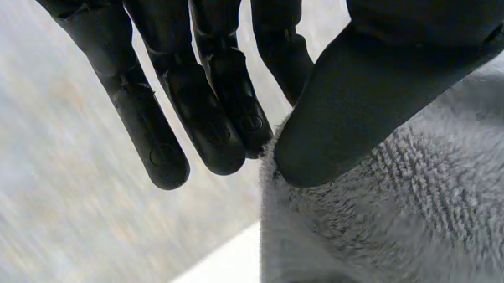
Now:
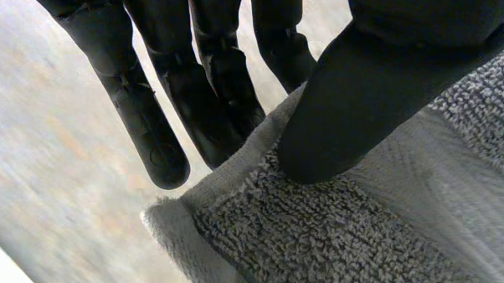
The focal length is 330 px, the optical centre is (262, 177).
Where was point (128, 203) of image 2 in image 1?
[6, 110]
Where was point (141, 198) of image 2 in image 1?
[25, 108]
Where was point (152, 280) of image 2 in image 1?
[27, 208]
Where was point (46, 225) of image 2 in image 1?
out of view
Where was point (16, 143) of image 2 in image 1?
out of view
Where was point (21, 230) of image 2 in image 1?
out of view
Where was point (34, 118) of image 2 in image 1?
out of view
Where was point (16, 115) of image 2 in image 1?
out of view
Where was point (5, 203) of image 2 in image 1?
out of view
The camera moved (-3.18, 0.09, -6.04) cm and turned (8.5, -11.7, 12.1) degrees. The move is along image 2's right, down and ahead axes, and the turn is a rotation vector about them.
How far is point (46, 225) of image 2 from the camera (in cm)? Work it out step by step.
In image 1: out of view, so can't triangulate
Estimated depth ≈ 63.6 cm
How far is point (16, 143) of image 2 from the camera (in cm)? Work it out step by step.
In image 1: out of view, so can't triangulate
Estimated depth ≈ 63.9 cm
